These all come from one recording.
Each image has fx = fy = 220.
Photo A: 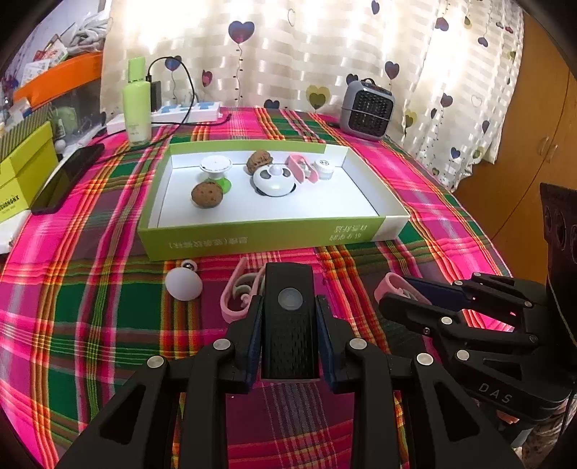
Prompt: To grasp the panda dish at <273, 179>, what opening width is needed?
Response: Around 4.7cm, I'd say.

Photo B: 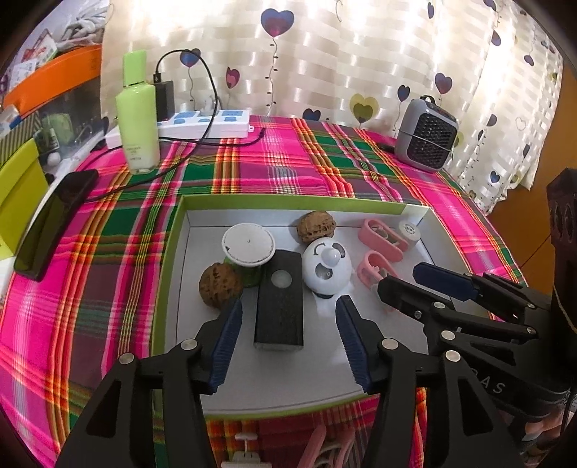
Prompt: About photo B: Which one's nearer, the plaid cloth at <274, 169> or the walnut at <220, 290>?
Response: The walnut is closer.

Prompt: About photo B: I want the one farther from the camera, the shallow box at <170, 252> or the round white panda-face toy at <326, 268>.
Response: The round white panda-face toy is the farther one.

